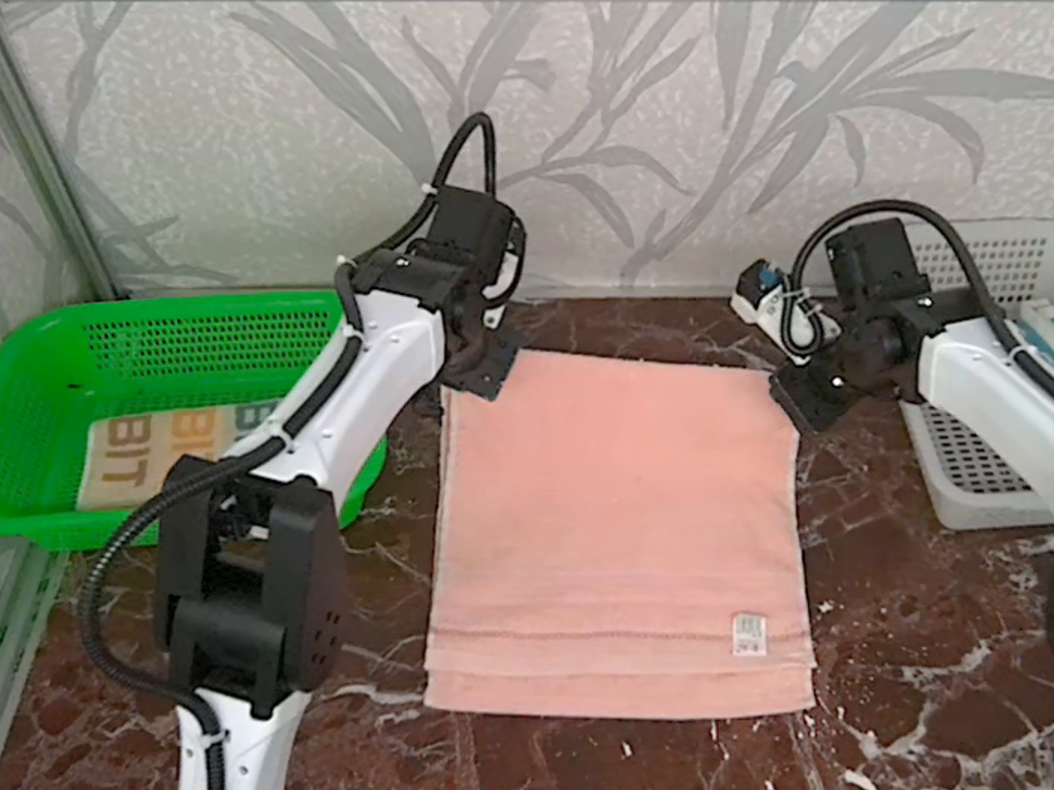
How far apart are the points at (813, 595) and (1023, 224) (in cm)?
51.1
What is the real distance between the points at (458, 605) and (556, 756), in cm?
16.4
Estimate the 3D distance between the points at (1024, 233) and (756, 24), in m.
0.383
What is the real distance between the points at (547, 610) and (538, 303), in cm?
39.4
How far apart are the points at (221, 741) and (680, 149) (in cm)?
75.8
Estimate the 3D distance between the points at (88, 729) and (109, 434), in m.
0.295
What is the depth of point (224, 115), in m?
1.098
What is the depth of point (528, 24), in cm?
103.0
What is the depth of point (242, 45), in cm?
104.1
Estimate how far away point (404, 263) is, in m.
0.761
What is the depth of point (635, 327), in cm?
121.9
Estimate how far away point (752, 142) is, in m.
1.140
